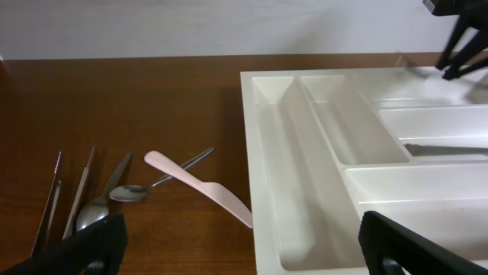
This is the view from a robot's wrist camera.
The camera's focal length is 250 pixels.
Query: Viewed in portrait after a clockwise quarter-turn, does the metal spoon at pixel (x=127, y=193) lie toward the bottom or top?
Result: top
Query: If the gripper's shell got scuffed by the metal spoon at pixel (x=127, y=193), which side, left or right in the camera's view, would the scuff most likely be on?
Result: left
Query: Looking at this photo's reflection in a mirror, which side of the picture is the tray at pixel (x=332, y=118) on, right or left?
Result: left
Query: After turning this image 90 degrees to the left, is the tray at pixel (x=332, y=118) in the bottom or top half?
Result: top
